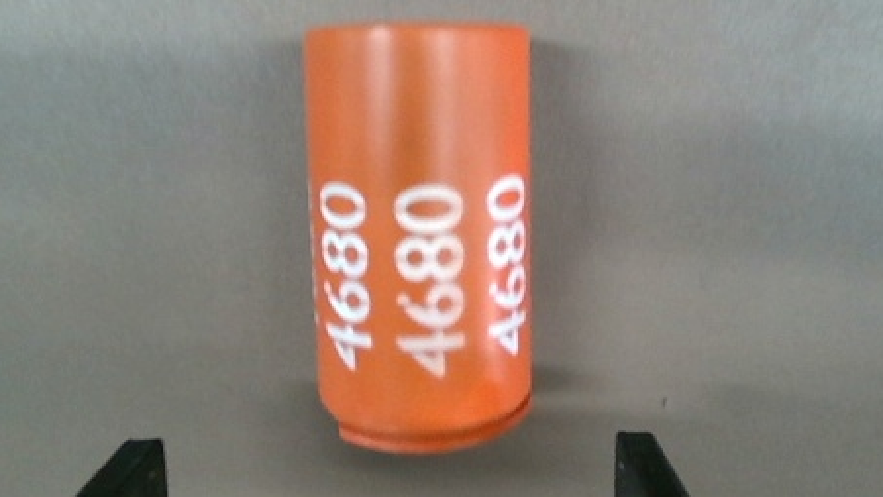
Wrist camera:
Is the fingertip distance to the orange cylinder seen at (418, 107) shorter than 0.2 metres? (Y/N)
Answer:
Y
